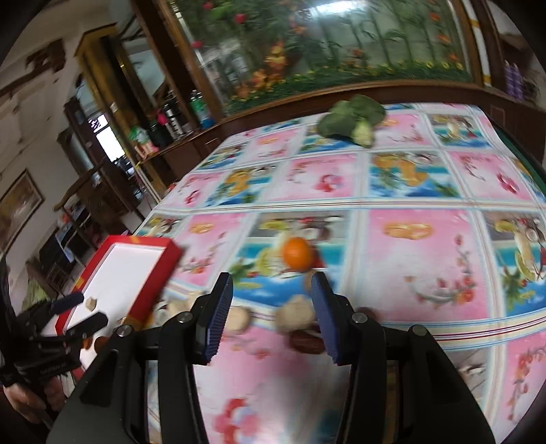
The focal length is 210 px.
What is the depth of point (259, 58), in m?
0.994
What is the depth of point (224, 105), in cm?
132.5
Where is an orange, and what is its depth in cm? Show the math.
Pixel: (298, 255)
Opposite edges: (298, 237), (298, 271)
Apparent size = 271 - 237 = 34 px
Actual size ≈ 3.1 cm
Depth = focal length · actual size / apparent size = 210 · 3.1 / 34 = 19.1 cm
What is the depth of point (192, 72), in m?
1.126
